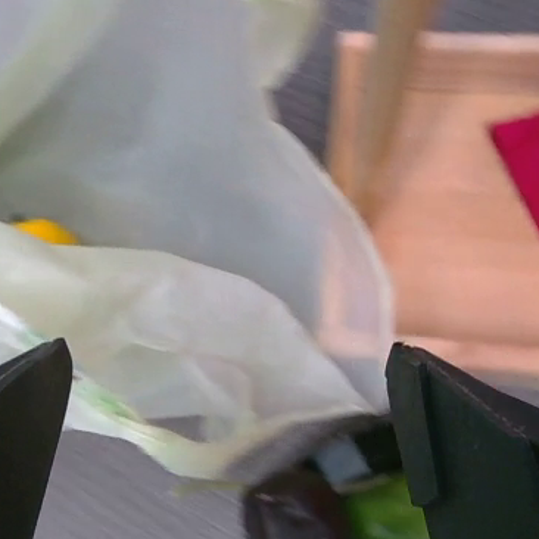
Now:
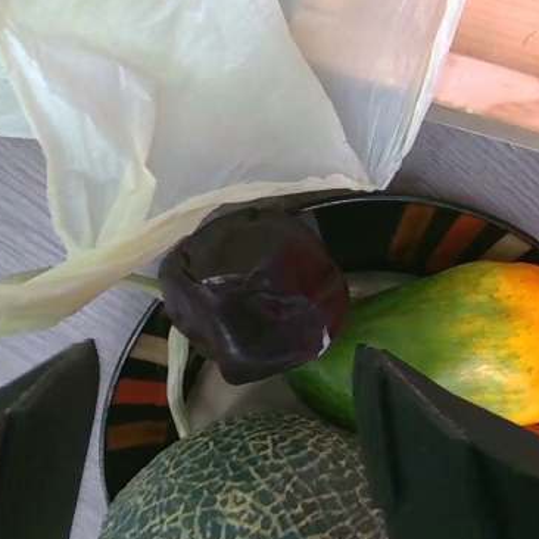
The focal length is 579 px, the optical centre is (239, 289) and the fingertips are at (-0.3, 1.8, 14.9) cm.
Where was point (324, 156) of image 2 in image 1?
[339, 396]
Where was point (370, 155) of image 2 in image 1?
[367, 392]
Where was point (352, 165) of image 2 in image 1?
[356, 398]
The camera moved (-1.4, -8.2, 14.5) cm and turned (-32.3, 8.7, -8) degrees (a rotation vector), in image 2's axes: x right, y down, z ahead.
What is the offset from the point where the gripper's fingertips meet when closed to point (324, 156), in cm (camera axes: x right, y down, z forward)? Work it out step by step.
Match in image 1: (339, 396)
Lens distortion: small
Without the rotation = (339, 396) rotated by (32.3, -8.7, 8) degrees = (259, 66)
Parallax in y = 66 - 156 = -90 px
Pixels from centre = 66 - 289 = -223 px
Depth = (focal length * move down - pixels from centre * move ahead) / parallax = (579 * (-8.2) - (-223) * 14.5) / (-90) = (-4747.8 - (-3233.5)) / (-90) = -1514.3 / (-90) = 16.8 cm
Right of the camera = (x - centre x) * depth / focal length = (324 - 239) * 16.8 / 579 = 2.5 cm
Down from the camera = (y - centre y) * depth / focal length = (156 - 289) * 16.8 / 579 = -3.9 cm
From the fingertips = (right, down, depth) - fingertips = (2.5, -3.9, 16.8) - (-0.3, 1.8, 14.9) = (2.8, -5.7, 1.9) cm
Between the fingers? no
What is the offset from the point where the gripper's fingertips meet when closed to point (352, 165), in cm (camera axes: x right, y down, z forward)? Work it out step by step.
Match in image 1: (356, 398)
Lens distortion: small
Without the rotation = (356, 398) rotated by (32.3, -8.7, 8) degrees = (275, 71)
Parallax in y = 71 - 165 = -94 px
Pixels from centre = 71 - 289 = -218 px
Depth = (focal length * move down - pixels from centre * move ahead) / parallax = (579 * (-8.2) - (-218) * 14.5) / (-94) = (-4747.8 - (-3161)) / (-94) = -1586.8 / (-94) = 16.9 cm
Right of the camera = (x - centre x) * depth / focal length = (352 - 239) * 16.9 / 579 = 3.3 cm
Down from the camera = (y - centre y) * depth / focal length = (165 - 289) * 16.9 / 579 = -3.6 cm
From the fingertips = (right, down, depth) - fingertips = (3.3, -3.6, 16.9) - (-0.3, 1.8, 14.9) = (3.6, -5.4, 2.0) cm
Between the fingers? no
